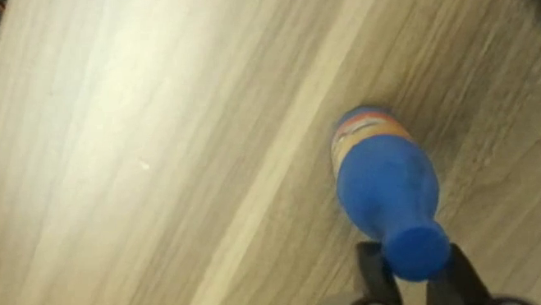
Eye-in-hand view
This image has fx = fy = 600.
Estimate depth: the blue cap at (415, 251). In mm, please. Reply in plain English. The camera sees the blue cap at (415, 251) at a depth of 148mm.
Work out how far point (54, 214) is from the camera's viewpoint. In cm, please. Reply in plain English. Point (54, 214) has a depth from the camera of 27.3cm.
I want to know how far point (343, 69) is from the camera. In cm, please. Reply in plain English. In camera coordinates, point (343, 69) has a depth of 24.7cm.
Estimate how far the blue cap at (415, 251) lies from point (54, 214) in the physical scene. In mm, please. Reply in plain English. Taking depth into account, point (54, 214) and the blue cap at (415, 251) are 182mm apart.
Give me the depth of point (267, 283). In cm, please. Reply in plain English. Seen from the camera, point (267, 283) lies at a depth of 27.5cm.
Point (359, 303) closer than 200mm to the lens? Yes
